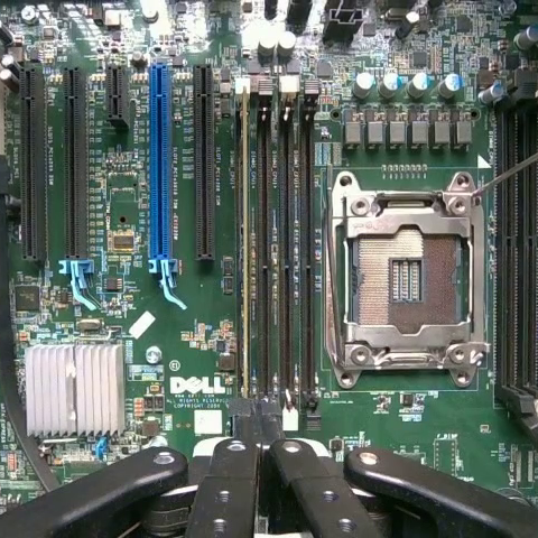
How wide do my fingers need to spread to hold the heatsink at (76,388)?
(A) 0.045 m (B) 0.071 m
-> (A) 0.045 m
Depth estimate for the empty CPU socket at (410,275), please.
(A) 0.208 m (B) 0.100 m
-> (A) 0.208 m
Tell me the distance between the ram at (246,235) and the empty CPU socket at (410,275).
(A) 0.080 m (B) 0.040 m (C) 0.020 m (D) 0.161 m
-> (A) 0.080 m
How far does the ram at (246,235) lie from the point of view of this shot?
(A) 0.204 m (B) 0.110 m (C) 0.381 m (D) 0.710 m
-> (A) 0.204 m
